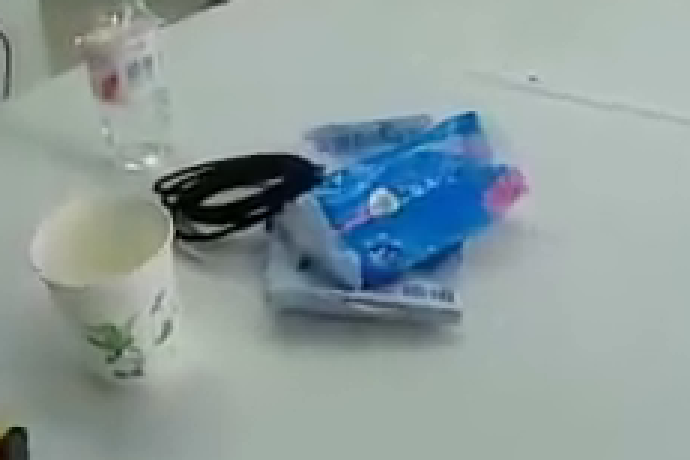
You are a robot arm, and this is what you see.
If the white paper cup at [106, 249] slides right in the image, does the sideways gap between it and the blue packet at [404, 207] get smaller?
Yes

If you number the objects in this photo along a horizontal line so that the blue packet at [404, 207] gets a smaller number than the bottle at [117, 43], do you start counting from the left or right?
Right

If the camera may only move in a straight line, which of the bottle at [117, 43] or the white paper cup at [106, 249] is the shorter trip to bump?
The white paper cup

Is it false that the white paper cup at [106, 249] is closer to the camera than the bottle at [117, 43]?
No

